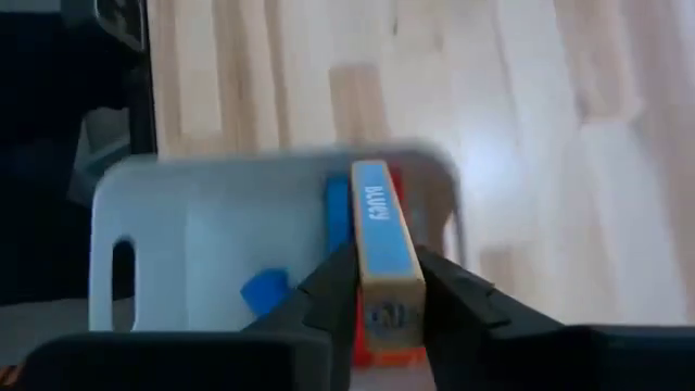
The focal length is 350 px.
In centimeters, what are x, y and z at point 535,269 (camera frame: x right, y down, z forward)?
(12.7, 5.2, 24.5)

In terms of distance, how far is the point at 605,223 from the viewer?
0.799 ft

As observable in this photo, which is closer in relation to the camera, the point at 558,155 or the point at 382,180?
the point at 382,180

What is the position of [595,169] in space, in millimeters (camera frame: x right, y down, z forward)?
(171, -18, 248)

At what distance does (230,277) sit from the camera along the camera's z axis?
234 millimetres

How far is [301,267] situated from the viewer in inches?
9.07

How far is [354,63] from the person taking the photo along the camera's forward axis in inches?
10.58

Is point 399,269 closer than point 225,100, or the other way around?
point 399,269

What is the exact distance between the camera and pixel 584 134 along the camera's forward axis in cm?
25.0

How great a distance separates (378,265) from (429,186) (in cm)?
12.2

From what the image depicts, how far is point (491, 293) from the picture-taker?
7.2 centimetres

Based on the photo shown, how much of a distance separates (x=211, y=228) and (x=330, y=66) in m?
0.147

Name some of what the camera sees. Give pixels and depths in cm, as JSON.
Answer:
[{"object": "tan block", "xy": [387, 261], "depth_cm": 8.7}]

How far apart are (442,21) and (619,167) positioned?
0.544 ft

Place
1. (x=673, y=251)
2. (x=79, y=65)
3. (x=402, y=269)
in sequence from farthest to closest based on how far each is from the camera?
(x=79, y=65), (x=673, y=251), (x=402, y=269)

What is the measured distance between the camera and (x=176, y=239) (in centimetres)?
23.0

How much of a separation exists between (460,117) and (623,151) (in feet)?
0.380

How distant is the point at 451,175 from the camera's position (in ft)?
0.586
